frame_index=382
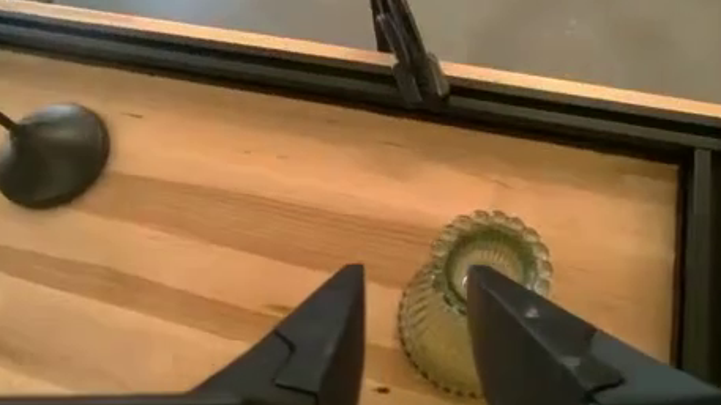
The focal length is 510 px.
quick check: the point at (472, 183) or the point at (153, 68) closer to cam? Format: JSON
{"estimate": "point at (472, 183)"}
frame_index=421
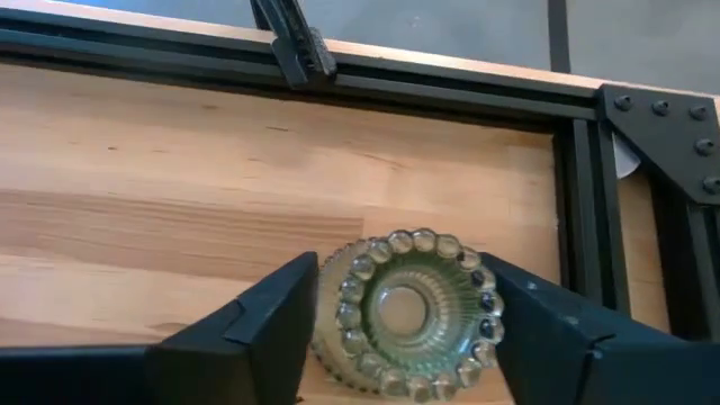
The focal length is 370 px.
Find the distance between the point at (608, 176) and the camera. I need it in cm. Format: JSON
{"estimate_cm": 17.6}
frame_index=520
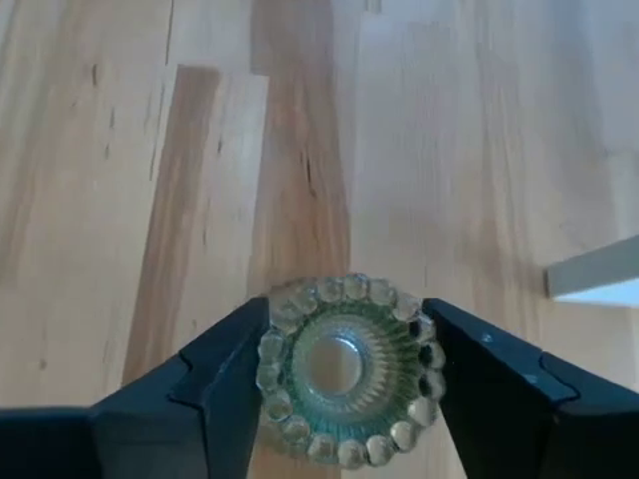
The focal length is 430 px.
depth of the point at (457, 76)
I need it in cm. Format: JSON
{"estimate_cm": 22.3}
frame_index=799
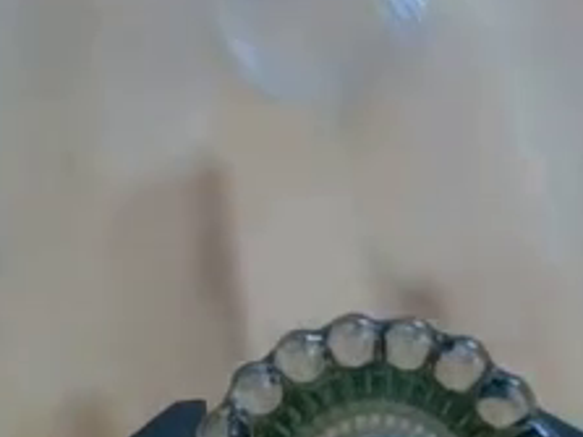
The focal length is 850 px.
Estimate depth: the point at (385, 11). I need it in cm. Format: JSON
{"estimate_cm": 28.5}
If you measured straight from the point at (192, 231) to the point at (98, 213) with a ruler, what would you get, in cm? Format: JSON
{"estimate_cm": 3.5}
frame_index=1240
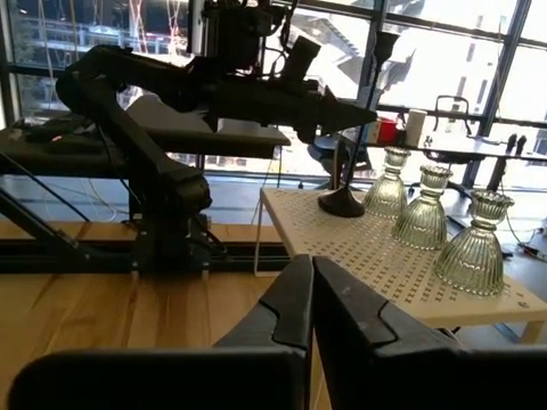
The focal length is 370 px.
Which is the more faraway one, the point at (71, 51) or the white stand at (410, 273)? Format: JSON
{"estimate": "point at (71, 51)"}
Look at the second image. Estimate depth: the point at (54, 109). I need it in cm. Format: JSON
{"estimate_cm": 19.0}
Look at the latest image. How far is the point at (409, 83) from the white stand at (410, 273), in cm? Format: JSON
{"estimate_cm": 355.1}
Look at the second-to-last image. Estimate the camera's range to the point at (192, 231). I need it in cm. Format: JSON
{"estimate_cm": 26.8}
